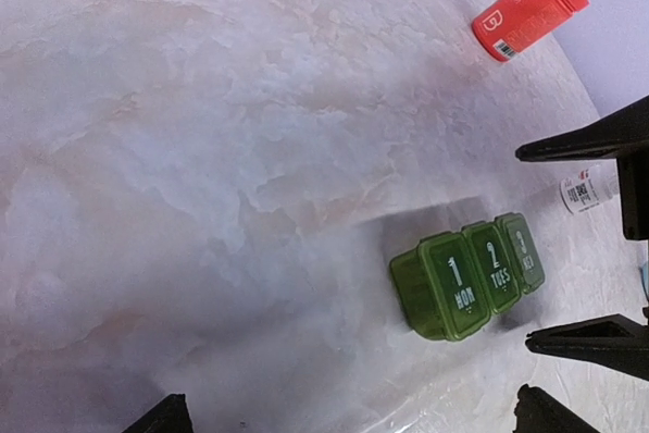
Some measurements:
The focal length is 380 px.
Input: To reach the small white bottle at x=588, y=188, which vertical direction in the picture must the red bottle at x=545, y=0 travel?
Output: down
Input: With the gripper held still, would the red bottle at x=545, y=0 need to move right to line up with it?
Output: no
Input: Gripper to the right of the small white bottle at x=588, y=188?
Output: no
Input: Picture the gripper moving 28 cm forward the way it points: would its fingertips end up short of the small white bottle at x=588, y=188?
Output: no
